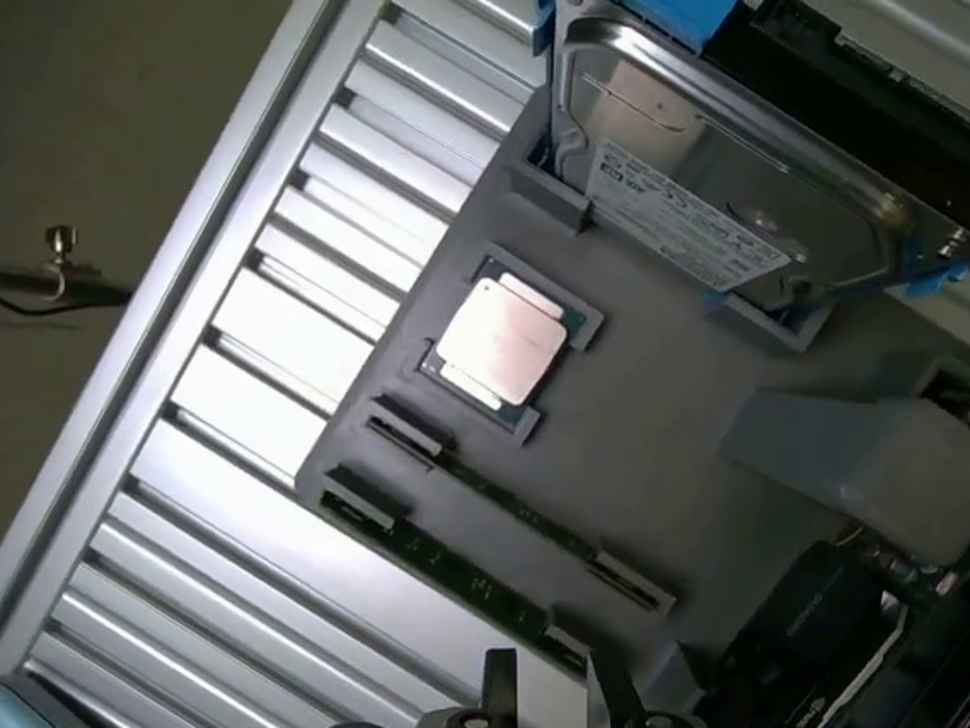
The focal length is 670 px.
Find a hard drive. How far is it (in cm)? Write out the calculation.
Pixel: (684, 157)
Opposite edges: (556, 61), (961, 264)
Size in the image = √((961 − 556)² + (264 − 61)²) = 453 px
True size ≈ 10.0 cm
Depth = focal length × true size ÷ size in the image = 670 × 10.0 ÷ 453 = 14.8 cm
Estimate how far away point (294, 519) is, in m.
0.302
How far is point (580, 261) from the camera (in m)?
0.277
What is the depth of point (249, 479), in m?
0.302
